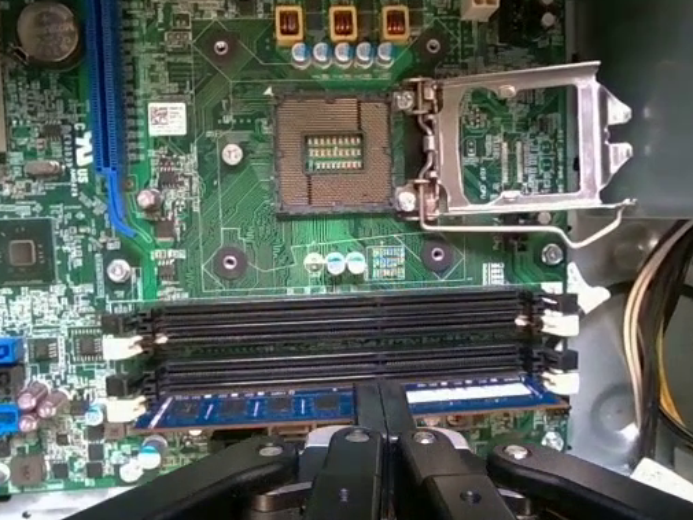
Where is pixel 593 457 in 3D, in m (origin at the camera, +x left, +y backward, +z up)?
(-0.101, -0.223, -0.081)

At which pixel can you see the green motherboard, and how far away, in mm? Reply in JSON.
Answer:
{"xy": [231, 232], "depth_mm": 193}

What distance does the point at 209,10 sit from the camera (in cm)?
18.6

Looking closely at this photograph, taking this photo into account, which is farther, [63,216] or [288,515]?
[63,216]

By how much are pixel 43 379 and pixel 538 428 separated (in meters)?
0.185

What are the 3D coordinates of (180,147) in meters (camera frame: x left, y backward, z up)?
(0.058, -0.189, 0.040)

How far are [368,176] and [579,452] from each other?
14.2 centimetres

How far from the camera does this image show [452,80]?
0.611 ft

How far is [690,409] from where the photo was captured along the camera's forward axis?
0.741 ft

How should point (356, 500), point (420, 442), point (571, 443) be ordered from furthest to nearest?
point (571, 443), point (420, 442), point (356, 500)

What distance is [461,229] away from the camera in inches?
7.54

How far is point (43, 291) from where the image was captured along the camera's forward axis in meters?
0.189

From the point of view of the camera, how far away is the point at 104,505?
9.0 cm

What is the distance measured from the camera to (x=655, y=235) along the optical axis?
20.9cm

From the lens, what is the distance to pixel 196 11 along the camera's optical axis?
0.609 feet

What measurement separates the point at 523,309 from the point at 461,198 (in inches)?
1.84

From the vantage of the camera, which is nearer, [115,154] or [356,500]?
[356,500]

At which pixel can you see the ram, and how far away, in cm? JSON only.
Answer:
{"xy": [272, 405], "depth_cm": 18.1}

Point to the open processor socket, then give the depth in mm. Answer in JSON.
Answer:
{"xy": [335, 154], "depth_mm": 193}

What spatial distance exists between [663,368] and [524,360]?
6.1 centimetres
